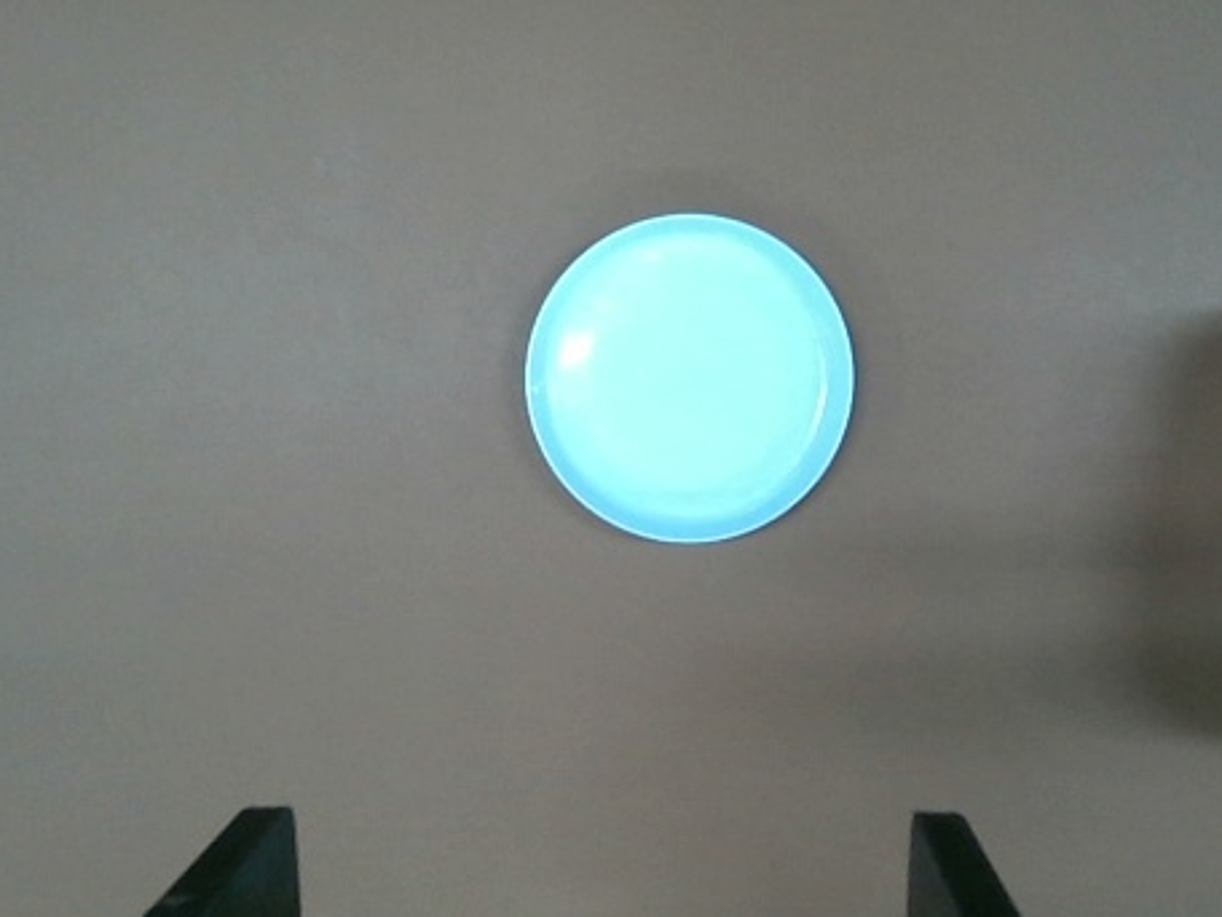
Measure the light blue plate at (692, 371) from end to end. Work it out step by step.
Physical span: about 18.4 cm
Endpoints: (690, 215), (690, 540)
Apparent span = 540 - 215 = 325 px
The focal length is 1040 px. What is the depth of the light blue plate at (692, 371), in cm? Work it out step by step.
Distance from the camera = focal length * physical span / apparent span = 1040 * 18.4 / 325 = 58.9 cm
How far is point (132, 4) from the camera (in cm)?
59.3
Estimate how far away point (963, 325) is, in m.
0.607
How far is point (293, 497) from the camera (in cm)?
61.1
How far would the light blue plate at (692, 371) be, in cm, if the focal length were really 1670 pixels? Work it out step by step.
Distance from the camera = focal length * physical span / apparent span = 1670 * 18.4 / 325 = 94.5 cm
